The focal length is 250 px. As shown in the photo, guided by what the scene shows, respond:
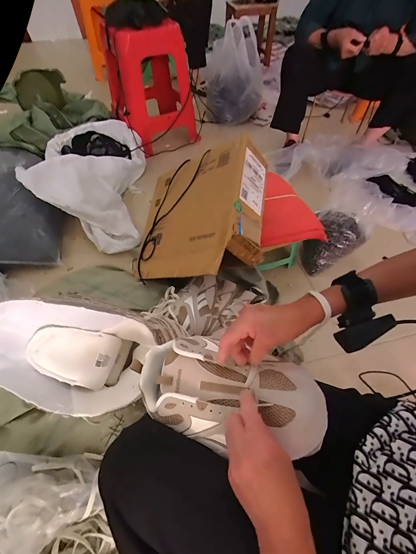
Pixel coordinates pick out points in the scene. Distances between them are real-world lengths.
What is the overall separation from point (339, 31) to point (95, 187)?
3.490ft

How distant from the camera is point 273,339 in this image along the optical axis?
11.75 inches

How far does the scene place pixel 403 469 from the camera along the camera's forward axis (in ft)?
0.93

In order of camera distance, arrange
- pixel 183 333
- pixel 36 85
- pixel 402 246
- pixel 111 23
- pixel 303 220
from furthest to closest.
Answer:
1. pixel 36 85
2. pixel 111 23
3. pixel 402 246
4. pixel 303 220
5. pixel 183 333

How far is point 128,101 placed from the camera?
122.8 cm

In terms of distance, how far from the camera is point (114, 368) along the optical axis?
0.46 meters

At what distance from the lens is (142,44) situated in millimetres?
1059

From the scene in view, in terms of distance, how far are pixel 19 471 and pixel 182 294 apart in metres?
0.45

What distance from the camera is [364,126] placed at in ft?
4.71

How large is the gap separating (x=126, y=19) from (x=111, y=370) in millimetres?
1394

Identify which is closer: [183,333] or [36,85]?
[183,333]

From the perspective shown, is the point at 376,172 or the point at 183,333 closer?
the point at 183,333

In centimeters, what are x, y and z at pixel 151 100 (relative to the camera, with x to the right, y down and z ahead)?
(-36.2, -113.0, 157.4)

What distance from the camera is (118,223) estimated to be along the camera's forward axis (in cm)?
100.2

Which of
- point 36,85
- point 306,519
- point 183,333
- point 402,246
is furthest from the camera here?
point 36,85

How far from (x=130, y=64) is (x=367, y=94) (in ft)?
3.72

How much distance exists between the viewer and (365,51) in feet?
2.92

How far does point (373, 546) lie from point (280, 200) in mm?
774

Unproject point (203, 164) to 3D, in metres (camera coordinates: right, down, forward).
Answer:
(-0.013, -0.335, 0.735)

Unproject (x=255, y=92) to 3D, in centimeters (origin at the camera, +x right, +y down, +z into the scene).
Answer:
(30.5, -119.1, 159.2)

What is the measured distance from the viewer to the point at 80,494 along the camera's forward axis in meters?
0.41

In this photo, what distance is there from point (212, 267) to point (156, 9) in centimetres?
122.0

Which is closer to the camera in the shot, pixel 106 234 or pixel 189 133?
pixel 106 234
